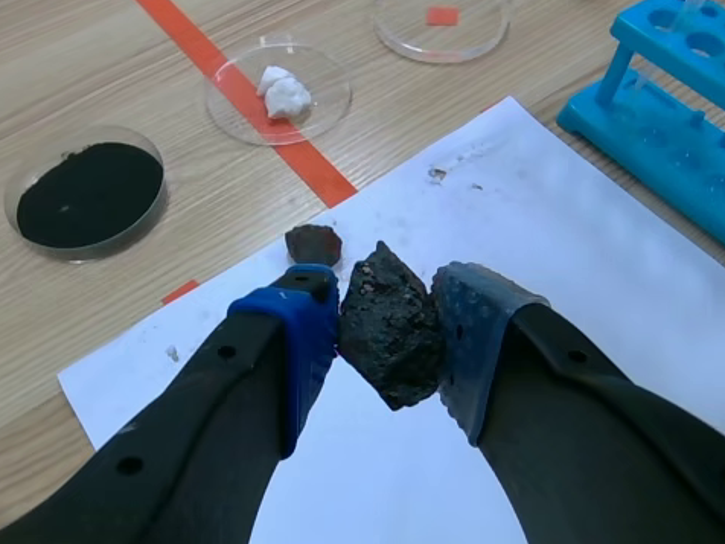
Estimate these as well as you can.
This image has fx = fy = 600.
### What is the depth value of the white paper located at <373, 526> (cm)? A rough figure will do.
It's roughly 24 centimeters from the lens.

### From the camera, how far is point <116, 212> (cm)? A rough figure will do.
The depth is 32 centimeters.

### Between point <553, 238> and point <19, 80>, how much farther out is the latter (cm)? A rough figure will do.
6 centimeters behind.

